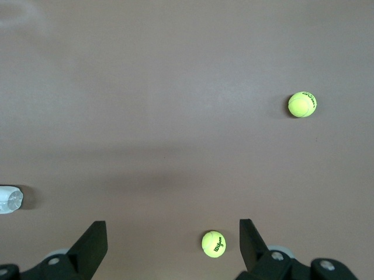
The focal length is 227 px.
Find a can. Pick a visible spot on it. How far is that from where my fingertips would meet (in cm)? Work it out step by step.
Where the fingertips would meet: at (173, 223), depth ≈ 16.4 cm
Can: at (10, 199), depth ≈ 62.9 cm
Ahead = object depth - fingertip depth = 62.9 - 16.4 = 46.5 cm
Right of the fingertips ≈ -48.9 cm
Down from the fingertips ≈ 10.4 cm
Distance = √(ahead² + right² + down²) = √(46.5² + (-48.9)² + 10.4²) = 68.3 cm
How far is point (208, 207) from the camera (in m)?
0.664
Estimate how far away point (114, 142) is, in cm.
64.6
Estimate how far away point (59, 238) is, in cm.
68.7
